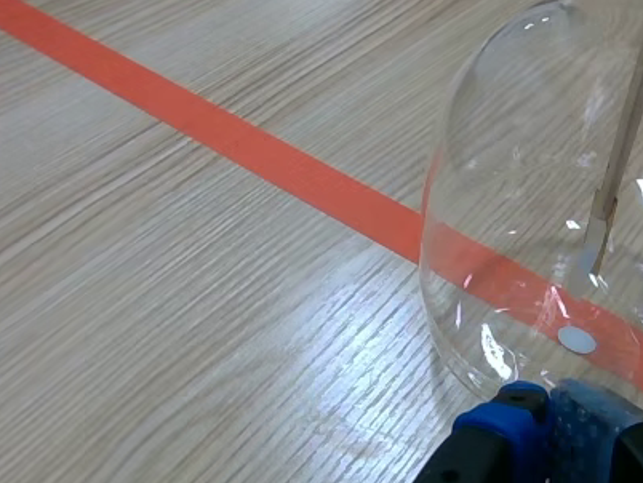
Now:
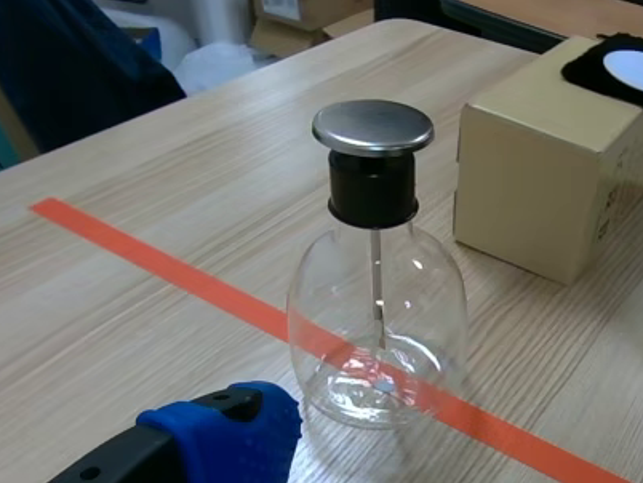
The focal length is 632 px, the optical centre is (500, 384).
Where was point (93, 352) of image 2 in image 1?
[55, 259]
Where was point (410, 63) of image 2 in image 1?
out of view
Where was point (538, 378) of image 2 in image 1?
out of view
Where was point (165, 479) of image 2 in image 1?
on the gripper
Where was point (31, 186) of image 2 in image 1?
out of view
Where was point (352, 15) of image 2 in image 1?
out of view
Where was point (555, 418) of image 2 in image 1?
out of view
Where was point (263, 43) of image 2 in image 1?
out of view
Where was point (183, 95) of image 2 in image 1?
out of view
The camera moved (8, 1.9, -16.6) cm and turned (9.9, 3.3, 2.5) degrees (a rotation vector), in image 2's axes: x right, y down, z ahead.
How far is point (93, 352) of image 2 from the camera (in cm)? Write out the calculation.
Match in image 1: (55, 259)
Lens distortion: too large to triangulate
Estimated depth ≈ 36.2 cm
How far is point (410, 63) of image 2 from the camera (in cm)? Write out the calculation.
Match in image 1: out of view, so can't triangulate
Estimated depth ≈ 67.9 cm
